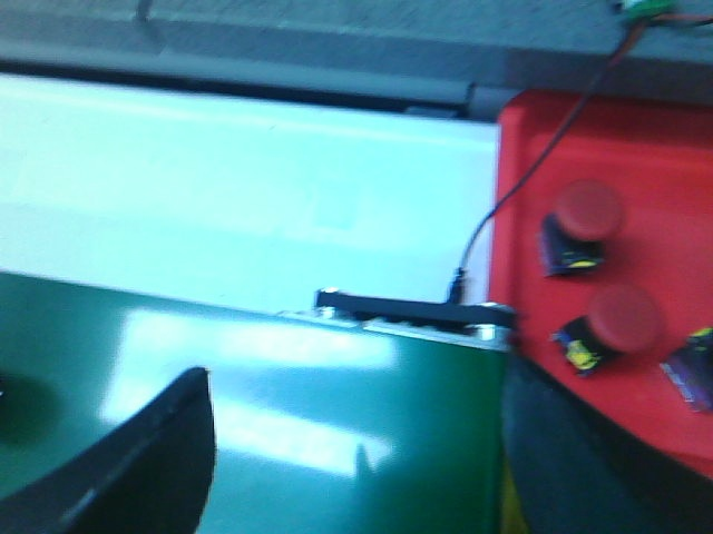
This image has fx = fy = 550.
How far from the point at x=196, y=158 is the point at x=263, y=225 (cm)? 8.5cm
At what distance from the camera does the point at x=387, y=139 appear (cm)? 42.7cm
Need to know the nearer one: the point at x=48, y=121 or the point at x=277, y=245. the point at x=277, y=245
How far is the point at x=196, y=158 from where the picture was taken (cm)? 43.8cm
